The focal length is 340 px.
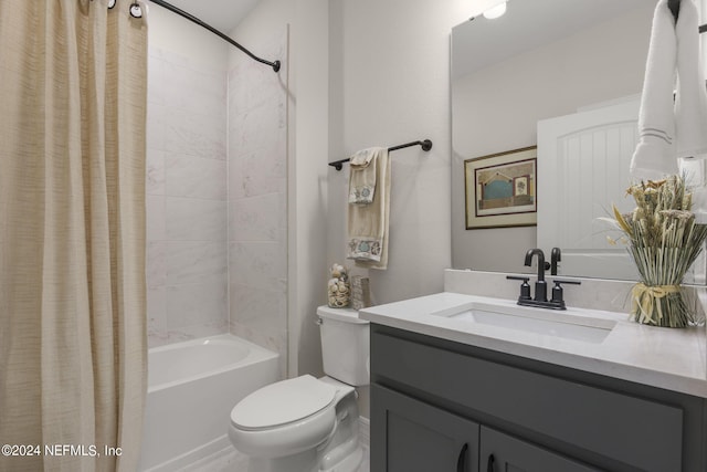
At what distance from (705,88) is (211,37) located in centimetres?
272

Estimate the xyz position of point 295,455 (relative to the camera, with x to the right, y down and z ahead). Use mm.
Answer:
(-255, 968, 1484)

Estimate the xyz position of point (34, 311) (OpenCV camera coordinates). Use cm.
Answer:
(-112, 26, 119)

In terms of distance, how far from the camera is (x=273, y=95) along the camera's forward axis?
2.10 metres

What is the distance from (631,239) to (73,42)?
77.4 inches

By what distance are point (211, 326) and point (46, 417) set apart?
1.30 metres

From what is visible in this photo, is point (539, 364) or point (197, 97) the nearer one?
point (539, 364)

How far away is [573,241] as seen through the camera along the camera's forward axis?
1.18m

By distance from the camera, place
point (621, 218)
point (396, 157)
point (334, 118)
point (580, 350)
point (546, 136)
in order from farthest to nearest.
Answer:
point (334, 118) > point (396, 157) > point (546, 136) > point (621, 218) > point (580, 350)

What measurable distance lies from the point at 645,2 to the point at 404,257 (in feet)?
4.00

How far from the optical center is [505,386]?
30.2 inches

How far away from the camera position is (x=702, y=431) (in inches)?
22.1

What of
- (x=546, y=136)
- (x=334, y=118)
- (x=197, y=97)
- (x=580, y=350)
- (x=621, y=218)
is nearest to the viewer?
(x=580, y=350)

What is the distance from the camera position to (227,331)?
8.25 ft

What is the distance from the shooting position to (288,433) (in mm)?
1255

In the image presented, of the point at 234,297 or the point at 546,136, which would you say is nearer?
the point at 546,136

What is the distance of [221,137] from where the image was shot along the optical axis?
2.53 metres

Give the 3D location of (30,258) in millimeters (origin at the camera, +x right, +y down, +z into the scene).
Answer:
(-1140, 78, 1189)

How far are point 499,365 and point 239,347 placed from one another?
1.90 metres

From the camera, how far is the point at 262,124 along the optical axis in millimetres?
2193

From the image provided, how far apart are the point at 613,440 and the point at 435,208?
104cm

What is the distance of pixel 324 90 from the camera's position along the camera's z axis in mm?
2033

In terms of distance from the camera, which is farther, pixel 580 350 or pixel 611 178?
pixel 611 178
